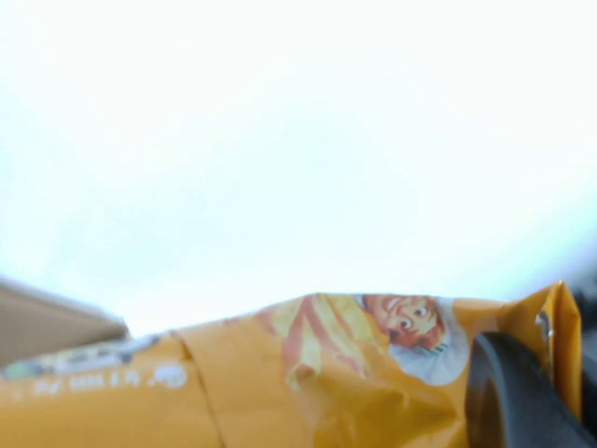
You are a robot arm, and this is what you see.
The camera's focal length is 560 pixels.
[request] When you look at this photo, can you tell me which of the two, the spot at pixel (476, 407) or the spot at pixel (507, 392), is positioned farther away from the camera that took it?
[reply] the spot at pixel (476, 407)
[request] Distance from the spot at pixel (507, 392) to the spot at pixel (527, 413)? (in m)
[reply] 0.006 m
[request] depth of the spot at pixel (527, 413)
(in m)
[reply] 0.080 m
